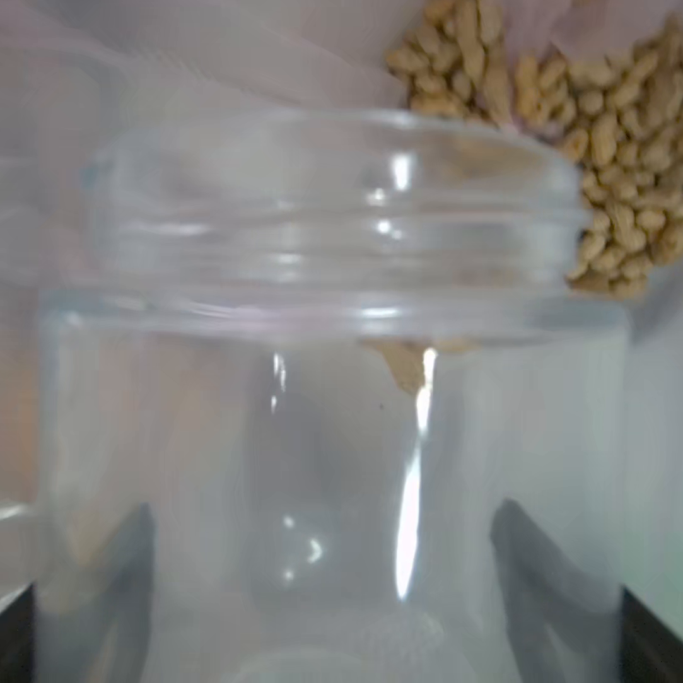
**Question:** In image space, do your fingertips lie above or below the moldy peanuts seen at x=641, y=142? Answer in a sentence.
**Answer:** In the picture, the fingertips are below the moldy peanuts seen at x=641, y=142.

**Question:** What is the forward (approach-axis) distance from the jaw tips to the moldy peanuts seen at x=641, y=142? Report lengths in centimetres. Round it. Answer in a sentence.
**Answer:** The approach-axis offset between the TCP and the moldy peanuts seen at x=641, y=142 is 17 cm.

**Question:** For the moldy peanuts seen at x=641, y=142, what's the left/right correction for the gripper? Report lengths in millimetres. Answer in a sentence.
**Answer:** With respect to the gripper tips, the lateral displacement of the moldy peanuts seen at x=641, y=142 is 167 mm to the right.

